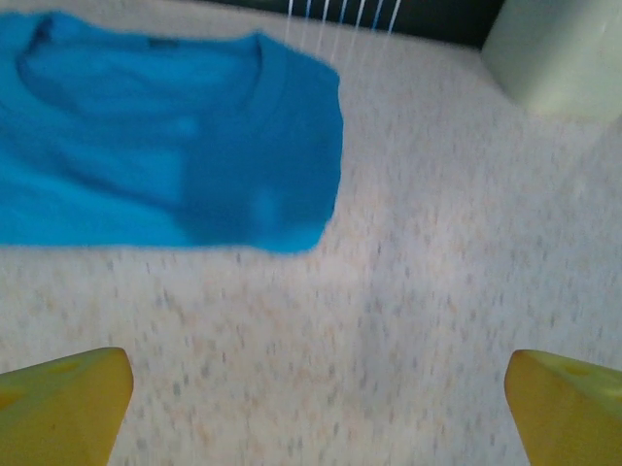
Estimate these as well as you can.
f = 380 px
Camera-wise, the t-shirt at <166, 146> or the spot at pixel <513, 442>, which is closer? -> spot at pixel <513, 442>
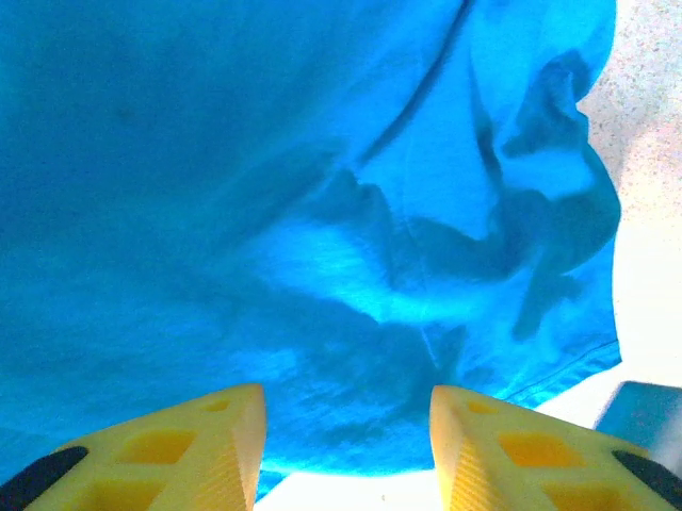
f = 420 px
Camera-wise, the wrinkled cloth at <320, 213> or the spot at pixel <79, 124>, which is closer? -> spot at pixel <79, 124>
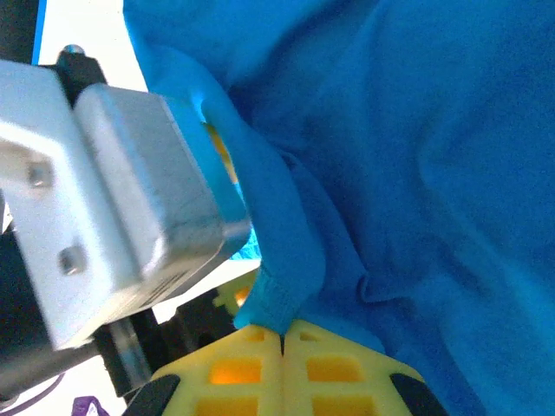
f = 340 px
Camera-wise, the spot at pixel <96, 110> or the t-shirt at <285, 285>, which is closer? -> spot at pixel <96, 110>
